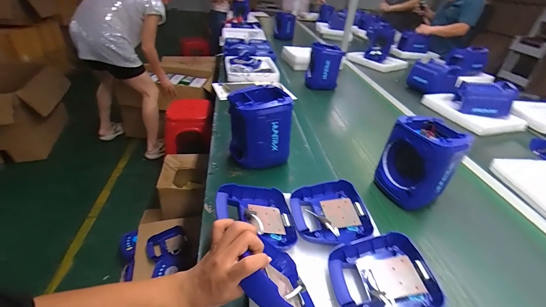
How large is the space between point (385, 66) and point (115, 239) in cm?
210.9

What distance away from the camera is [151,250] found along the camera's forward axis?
1314 millimetres

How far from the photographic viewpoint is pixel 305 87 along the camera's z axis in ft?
5.31

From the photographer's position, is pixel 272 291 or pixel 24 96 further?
pixel 24 96

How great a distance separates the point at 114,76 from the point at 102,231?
3.338ft

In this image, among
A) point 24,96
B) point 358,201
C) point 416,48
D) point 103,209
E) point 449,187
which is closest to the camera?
point 358,201

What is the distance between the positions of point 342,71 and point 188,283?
161.4cm

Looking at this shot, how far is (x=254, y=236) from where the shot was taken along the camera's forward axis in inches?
15.93

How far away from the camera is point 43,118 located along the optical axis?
186.9cm

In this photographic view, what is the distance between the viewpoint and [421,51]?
8.050ft

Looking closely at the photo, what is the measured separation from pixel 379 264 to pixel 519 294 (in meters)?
0.55

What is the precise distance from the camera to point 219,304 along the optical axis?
1.318 ft

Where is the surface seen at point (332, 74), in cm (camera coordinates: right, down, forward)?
(33.2, -43.9, 151.5)

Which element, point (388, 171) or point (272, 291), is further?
point (388, 171)

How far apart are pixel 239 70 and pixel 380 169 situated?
1081 millimetres

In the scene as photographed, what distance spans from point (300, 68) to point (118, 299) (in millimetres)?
1698

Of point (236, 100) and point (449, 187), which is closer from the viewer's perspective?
point (236, 100)

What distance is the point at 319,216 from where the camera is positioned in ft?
2.13

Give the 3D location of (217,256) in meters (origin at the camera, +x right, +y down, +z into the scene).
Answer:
(-0.081, 0.149, 0.393)

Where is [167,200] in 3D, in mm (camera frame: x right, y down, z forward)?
(-553, 249, 1430)

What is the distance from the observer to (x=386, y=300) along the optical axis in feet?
1.59

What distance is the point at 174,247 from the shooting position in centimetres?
134.5

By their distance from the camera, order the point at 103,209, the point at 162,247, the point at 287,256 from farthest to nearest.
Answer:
the point at 103,209 > the point at 162,247 > the point at 287,256
